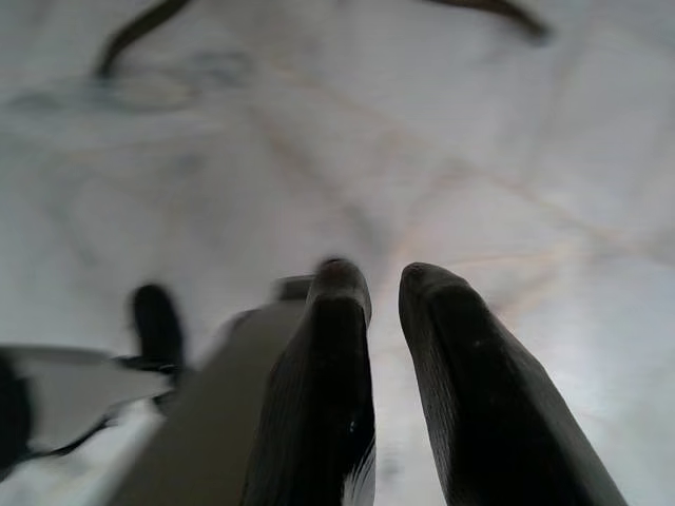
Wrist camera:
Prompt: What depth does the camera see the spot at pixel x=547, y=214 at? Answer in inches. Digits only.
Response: 23.1

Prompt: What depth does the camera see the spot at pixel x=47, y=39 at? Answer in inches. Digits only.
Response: 31.9

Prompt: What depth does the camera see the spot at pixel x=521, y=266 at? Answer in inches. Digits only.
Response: 23.2

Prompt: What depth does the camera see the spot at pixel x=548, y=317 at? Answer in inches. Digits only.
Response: 23.2

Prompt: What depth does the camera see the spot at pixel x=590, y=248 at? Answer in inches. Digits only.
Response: 23.0

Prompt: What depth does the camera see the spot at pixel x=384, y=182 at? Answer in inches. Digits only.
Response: 23.8

